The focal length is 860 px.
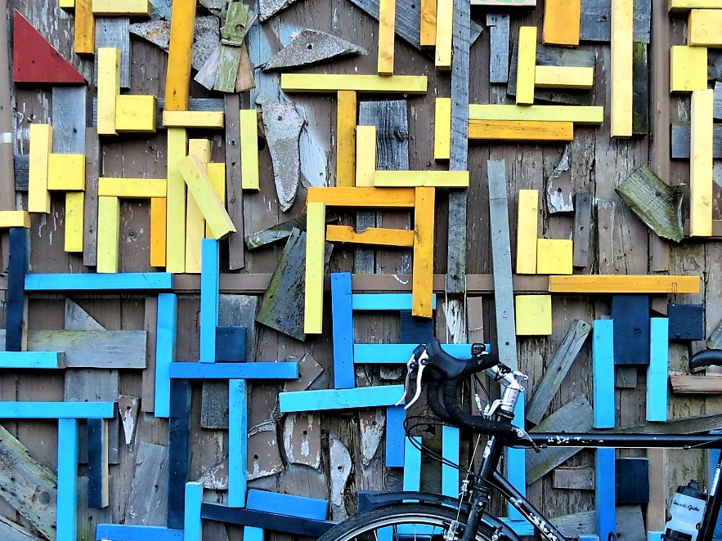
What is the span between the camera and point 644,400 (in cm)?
310

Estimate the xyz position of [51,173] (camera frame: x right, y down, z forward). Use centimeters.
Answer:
(-114, -35, 321)

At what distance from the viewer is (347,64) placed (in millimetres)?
3243

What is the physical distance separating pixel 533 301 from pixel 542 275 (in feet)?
0.34

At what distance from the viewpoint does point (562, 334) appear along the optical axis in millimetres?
3139

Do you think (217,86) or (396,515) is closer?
(396,515)

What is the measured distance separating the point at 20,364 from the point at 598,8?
2.49 m

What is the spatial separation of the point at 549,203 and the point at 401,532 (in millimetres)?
1300

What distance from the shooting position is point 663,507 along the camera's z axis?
3.06 meters

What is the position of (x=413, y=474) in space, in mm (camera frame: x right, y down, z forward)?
(189, 733, 3026)

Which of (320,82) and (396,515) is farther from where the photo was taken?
(320,82)

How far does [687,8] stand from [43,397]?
2774 millimetres

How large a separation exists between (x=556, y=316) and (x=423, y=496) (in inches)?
34.5

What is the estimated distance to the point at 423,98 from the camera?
3.23 meters

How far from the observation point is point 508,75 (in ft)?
10.5

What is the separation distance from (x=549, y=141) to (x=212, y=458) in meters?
1.71

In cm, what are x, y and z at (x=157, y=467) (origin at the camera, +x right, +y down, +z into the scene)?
(-75, 73, 316)

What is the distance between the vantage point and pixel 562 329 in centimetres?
314

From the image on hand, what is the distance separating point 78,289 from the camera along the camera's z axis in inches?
125

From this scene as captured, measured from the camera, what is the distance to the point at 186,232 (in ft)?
10.4
